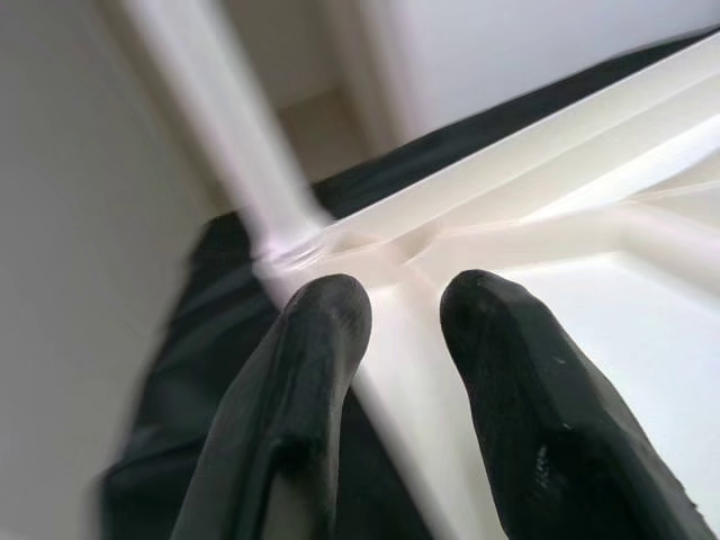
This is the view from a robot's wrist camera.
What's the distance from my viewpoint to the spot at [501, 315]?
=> 7.5 cm
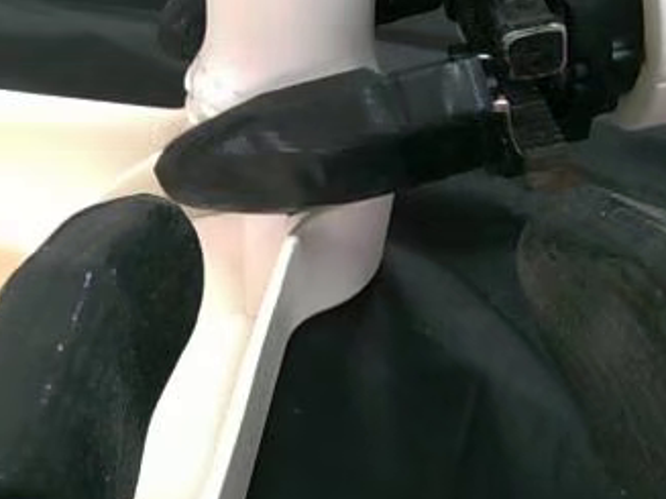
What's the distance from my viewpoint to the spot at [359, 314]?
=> 23.2 cm
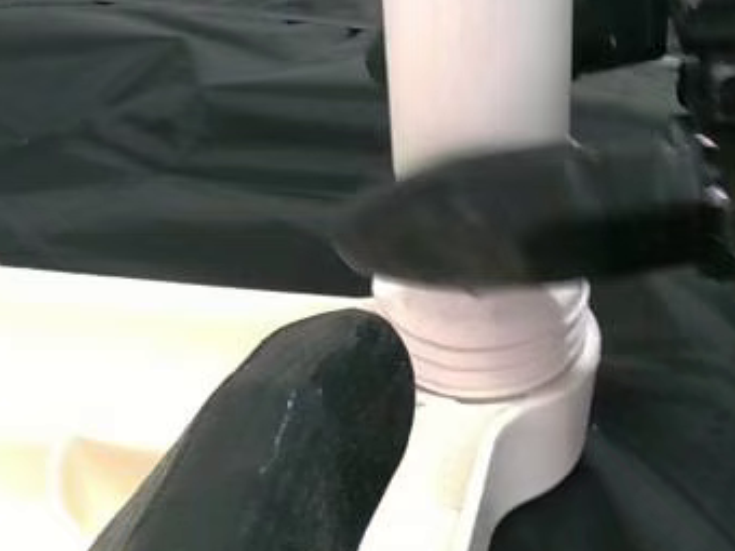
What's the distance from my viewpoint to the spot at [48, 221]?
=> 34.6 cm
